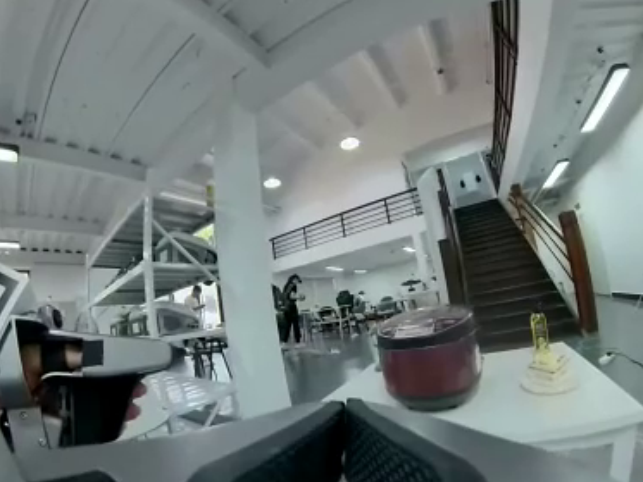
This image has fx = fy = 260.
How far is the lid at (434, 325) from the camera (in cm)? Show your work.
Real span ≈ 23.0 cm
Edges: (378, 334), (473, 320)
Apparent span = √((473 - 378)² + (334 - 320)²) = 96 px
Depth = focal length × real span / apparent span = 260 × 23.0 / 96 = 62.3 cm
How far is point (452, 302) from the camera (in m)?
2.797
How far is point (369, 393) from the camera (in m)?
0.786
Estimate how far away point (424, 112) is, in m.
6.775
